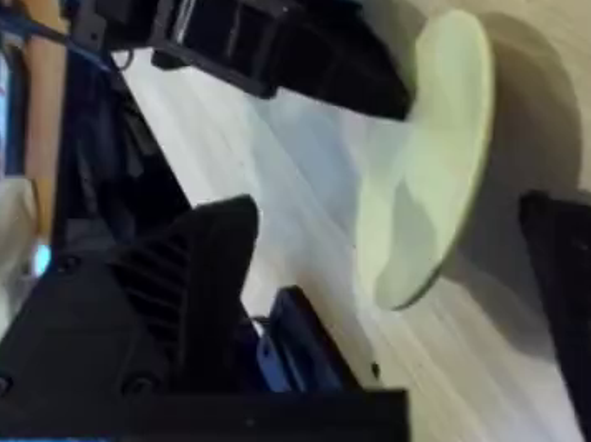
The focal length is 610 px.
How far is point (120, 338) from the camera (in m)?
0.132
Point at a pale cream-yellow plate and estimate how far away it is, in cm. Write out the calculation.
Location: (426, 154)
Edges: (387, 308), (461, 11)
Size in pixels = sqrt((461 - 387)^2 + (308 - 11)^2) = 306 px
True size: about 10.9 cm
Distance from the camera = focal length * true size / size in pixels = 610 * 10.9 / 306 = 21.7 cm
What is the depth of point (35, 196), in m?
1.442
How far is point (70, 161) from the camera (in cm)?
123.9
